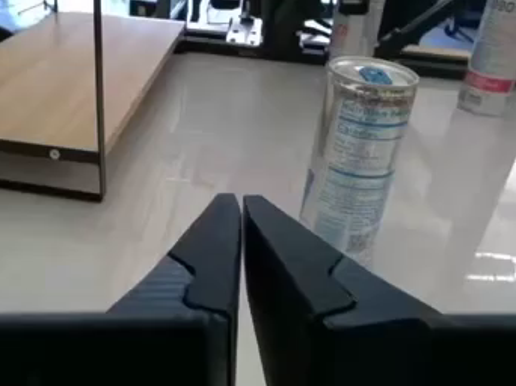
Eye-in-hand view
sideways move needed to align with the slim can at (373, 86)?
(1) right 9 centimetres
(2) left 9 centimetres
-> 1
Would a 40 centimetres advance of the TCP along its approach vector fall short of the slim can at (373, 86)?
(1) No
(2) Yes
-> 1
